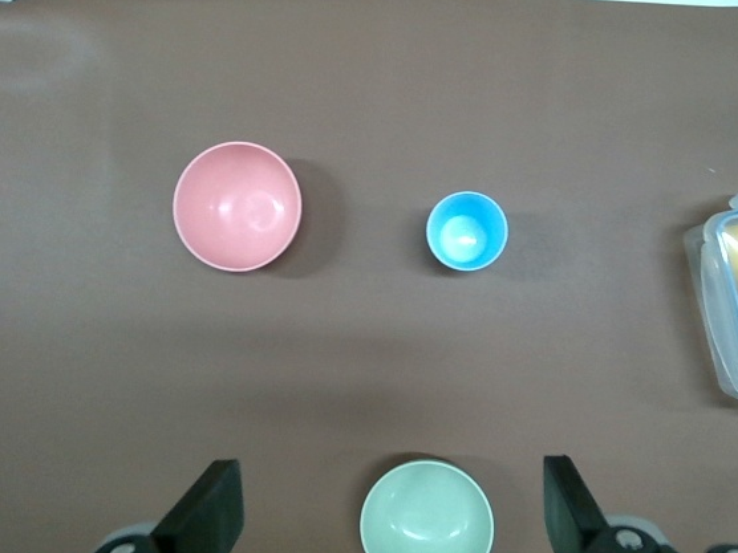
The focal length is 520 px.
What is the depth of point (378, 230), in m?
0.57
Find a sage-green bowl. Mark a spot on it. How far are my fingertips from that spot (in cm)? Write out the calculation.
Where the fingertips would meet: pixel (394, 463), depth ≈ 16.4 cm
Sage-green bowl: pixel (425, 528), depth ≈ 55.6 cm
Forward = object depth - fingertip depth = 55.6 - 16.4 = 39.2 cm
Right of the fingertips ≈ 0.8 cm
Down from the fingertips ≈ 21.4 cm
Total distance = √(forward² + right² + down²) = √(39.2² + 0.8² + 21.4²) = 44.7 cm
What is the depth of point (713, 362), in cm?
55.7
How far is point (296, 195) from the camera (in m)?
0.54
